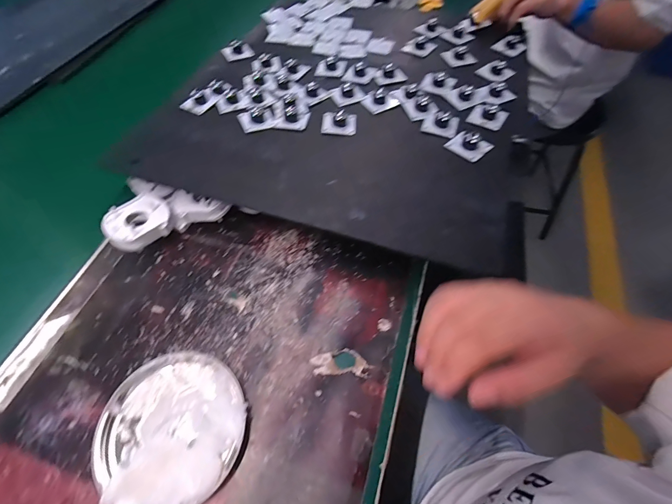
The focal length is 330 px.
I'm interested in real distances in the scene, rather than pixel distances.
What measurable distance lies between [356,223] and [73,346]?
324 millimetres

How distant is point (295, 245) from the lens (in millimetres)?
398

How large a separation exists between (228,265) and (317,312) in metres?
0.123

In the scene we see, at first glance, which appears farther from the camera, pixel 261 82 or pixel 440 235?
pixel 261 82

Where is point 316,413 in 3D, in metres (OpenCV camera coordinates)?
(-0.019, 0.150, 0.297)

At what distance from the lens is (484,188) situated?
1.282ft

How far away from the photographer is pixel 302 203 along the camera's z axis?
0.363m

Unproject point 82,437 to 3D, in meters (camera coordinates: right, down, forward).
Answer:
(-0.231, 0.170, 0.283)

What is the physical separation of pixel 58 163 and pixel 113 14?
0.488m

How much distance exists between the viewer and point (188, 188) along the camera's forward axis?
38.2 cm

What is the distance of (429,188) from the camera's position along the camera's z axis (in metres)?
0.385

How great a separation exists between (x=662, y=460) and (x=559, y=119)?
0.935 meters

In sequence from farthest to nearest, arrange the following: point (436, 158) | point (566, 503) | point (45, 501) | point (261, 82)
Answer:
1. point (261, 82)
2. point (436, 158)
3. point (45, 501)
4. point (566, 503)

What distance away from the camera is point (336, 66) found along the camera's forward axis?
0.532 metres

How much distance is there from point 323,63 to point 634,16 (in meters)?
0.590

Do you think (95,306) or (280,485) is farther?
(95,306)

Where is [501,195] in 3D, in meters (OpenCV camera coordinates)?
(0.192, -0.065, 0.392)

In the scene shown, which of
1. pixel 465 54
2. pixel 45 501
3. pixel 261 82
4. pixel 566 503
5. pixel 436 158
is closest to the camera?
pixel 566 503

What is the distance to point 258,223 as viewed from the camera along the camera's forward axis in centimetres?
41.8

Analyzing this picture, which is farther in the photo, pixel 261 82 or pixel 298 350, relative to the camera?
pixel 261 82

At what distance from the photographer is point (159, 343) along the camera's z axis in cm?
33.1

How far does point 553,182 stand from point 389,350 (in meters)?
1.257

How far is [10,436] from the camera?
28.0cm
